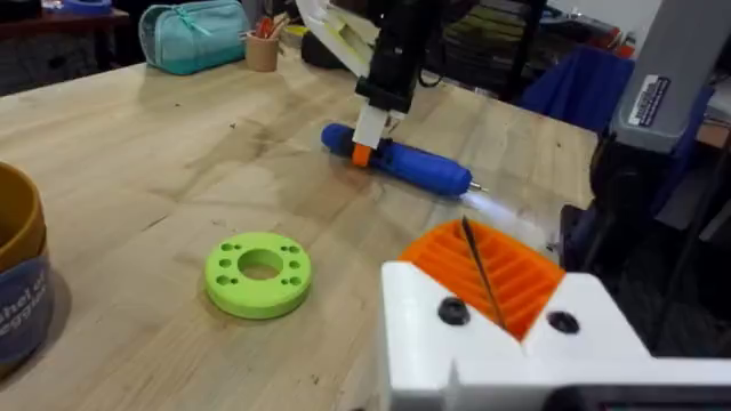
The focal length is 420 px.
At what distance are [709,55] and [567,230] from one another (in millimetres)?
221

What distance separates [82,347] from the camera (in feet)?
0.927

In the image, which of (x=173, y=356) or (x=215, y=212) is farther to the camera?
(x=215, y=212)

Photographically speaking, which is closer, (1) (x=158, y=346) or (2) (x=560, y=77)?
(1) (x=158, y=346)

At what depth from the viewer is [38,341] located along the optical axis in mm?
271

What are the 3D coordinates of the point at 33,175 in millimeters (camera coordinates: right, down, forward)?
(-327, -34, 413)

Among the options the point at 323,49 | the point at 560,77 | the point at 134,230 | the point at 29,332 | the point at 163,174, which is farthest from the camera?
the point at 560,77

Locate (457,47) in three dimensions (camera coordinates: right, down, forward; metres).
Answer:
(0.375, -0.639, 1.636)

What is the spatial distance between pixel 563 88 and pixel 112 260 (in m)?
1.400

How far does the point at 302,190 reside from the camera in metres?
0.484

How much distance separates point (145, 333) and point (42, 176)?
234 mm

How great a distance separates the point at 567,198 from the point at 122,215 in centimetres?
56.1

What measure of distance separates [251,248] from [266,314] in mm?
66

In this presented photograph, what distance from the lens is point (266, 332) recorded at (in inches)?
12.62

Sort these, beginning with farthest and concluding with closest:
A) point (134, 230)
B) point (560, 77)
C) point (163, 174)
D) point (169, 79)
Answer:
point (560, 77) > point (169, 79) > point (163, 174) > point (134, 230)

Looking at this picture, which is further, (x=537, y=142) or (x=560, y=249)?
(x=537, y=142)

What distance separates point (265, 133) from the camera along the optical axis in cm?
58.0

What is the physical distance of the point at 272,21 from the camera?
75.7 cm

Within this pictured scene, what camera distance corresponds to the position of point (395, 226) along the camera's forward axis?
1.525ft

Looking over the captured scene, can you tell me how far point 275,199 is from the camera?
0.460 m

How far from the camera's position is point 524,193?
587 mm

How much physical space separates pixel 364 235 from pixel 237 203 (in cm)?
14.0

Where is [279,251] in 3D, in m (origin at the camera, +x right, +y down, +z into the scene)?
(-0.073, 0.037, 0.367)
